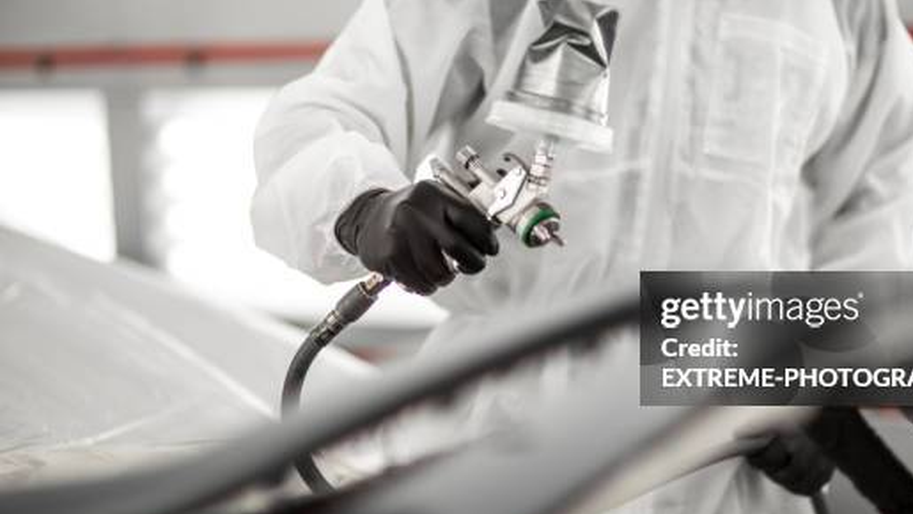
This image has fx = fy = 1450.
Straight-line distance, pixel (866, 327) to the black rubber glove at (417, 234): thirty-six centimetres.
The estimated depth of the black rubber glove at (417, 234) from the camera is one hundred five centimetres.
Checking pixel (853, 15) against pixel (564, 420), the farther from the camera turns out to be pixel (853, 15).
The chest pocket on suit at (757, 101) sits one hundred eighteen centimetres from the camera.
